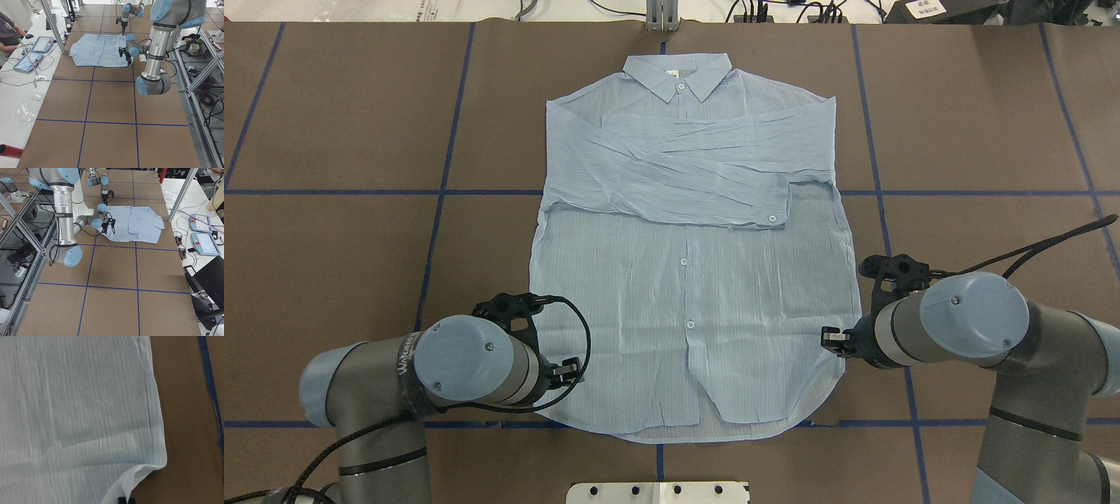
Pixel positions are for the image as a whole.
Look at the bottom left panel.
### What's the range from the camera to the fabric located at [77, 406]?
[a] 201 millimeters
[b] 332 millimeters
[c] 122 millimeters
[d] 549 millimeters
a

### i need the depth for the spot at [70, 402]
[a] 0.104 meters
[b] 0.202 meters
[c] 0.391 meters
b

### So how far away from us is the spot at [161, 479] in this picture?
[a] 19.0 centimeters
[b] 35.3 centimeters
a

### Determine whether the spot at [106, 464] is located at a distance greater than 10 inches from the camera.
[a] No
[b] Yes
a

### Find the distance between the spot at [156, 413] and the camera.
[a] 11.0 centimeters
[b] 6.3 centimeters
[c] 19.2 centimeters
c

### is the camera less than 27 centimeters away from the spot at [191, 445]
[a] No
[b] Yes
b

